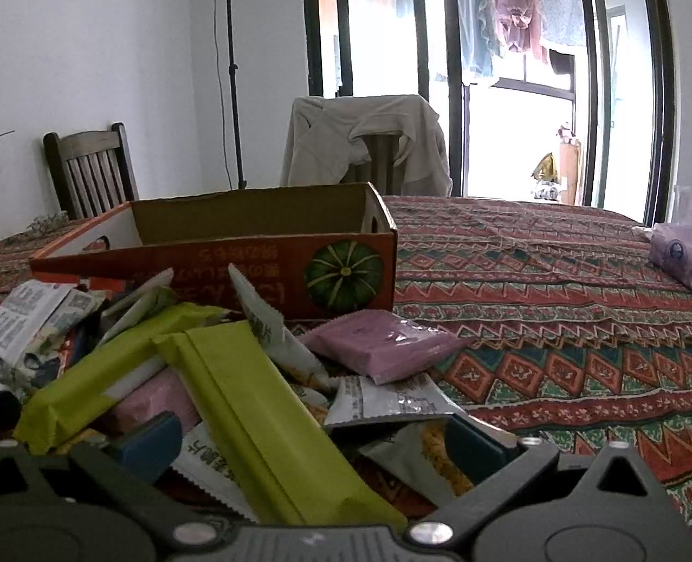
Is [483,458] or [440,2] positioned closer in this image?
[483,458]

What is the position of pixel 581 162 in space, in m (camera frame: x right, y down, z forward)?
(2.305, -1.208, 3.350)

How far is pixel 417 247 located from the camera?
0.484m

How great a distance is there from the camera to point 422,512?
0.154 metres

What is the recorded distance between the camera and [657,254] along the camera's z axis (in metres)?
0.442

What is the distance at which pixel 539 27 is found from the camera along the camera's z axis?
91.81 inches

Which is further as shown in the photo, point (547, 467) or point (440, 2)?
point (440, 2)

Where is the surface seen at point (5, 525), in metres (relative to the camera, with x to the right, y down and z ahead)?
(-0.055, 0.038, 0.038)

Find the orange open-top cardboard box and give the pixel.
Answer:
(227, 255)

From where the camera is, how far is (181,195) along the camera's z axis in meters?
1.733

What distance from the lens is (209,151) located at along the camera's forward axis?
1.916 meters

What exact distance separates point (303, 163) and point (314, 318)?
1036mm

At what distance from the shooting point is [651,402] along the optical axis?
0.206 m

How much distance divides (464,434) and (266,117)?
2016mm

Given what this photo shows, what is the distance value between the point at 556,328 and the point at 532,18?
3.087m

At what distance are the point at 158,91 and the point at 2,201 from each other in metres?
0.983

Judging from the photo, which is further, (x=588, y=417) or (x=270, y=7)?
(x=270, y=7)

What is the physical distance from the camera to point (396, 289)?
37.1 centimetres
